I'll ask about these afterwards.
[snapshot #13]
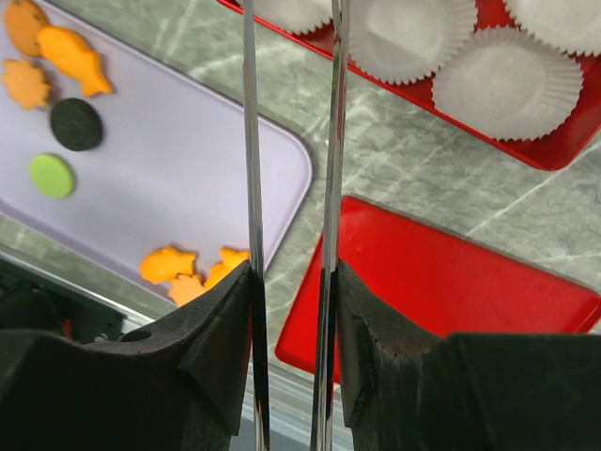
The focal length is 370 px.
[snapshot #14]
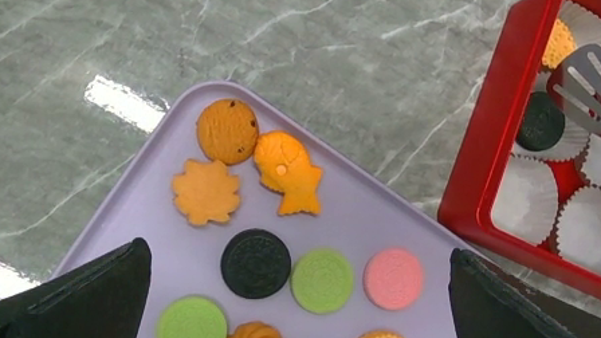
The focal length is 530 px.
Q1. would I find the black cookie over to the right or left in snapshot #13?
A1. left

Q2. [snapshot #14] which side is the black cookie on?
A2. right

